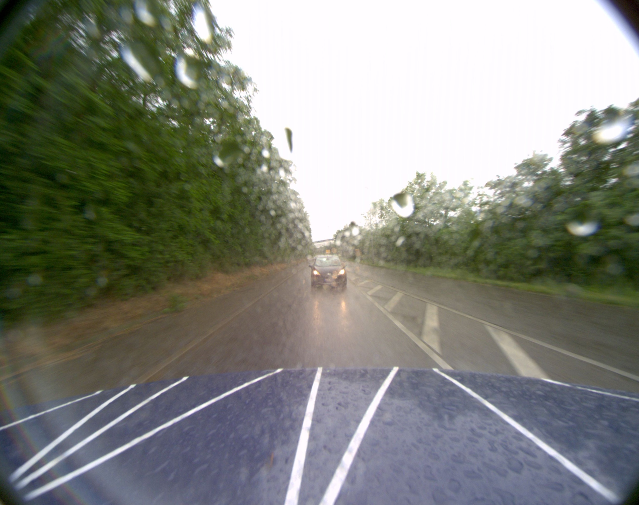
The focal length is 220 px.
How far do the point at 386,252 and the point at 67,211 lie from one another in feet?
92.2

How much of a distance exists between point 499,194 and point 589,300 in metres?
9.97

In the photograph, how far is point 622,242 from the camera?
7.11 m

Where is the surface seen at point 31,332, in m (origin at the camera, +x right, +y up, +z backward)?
(-5.15, -1.38, -3.99)

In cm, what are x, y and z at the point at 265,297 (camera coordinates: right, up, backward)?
(-210, -162, -856)

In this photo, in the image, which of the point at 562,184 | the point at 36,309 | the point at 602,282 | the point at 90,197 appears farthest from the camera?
the point at 562,184

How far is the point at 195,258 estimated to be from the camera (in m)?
9.03

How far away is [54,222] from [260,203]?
48.9 ft

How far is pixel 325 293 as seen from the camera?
32.0 feet

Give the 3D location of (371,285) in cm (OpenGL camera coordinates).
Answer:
(254, -155, -1133)

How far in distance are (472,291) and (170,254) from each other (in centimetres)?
1142

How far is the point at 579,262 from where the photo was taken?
880 centimetres

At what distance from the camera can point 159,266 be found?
22.1 ft

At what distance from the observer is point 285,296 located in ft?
30.0

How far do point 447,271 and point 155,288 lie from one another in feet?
52.8

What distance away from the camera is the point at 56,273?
418 cm

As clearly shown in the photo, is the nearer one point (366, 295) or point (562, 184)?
point (366, 295)

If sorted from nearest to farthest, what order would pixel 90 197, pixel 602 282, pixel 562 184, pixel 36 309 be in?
1. pixel 36 309
2. pixel 90 197
3. pixel 602 282
4. pixel 562 184

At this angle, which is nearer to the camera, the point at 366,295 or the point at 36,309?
the point at 36,309

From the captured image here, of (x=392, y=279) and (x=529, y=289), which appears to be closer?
(x=529, y=289)

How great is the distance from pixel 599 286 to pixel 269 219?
24862mm

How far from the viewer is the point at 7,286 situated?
3874 mm

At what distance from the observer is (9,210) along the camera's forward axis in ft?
13.6
